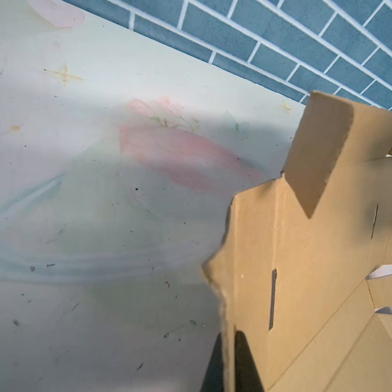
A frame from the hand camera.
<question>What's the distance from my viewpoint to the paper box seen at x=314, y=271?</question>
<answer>0.150 m.</answer>
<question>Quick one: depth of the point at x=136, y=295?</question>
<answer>0.167 m.</answer>
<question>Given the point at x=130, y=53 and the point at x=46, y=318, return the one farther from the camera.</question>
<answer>The point at x=130, y=53.</answer>
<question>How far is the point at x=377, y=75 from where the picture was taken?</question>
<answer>0.432 m.</answer>
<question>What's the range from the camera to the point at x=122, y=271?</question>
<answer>0.173 m.</answer>
